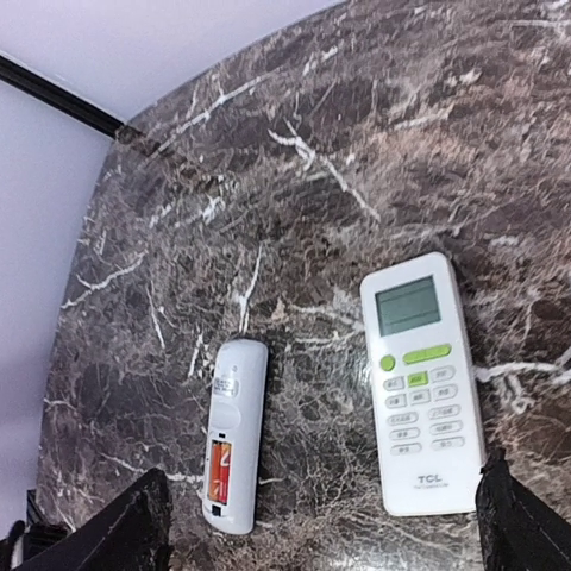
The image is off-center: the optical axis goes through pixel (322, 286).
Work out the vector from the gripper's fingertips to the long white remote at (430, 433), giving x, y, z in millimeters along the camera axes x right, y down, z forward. (54, 22, 97)
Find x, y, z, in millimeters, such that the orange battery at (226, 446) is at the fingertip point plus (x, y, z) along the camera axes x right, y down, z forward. (-66, 59, 169)
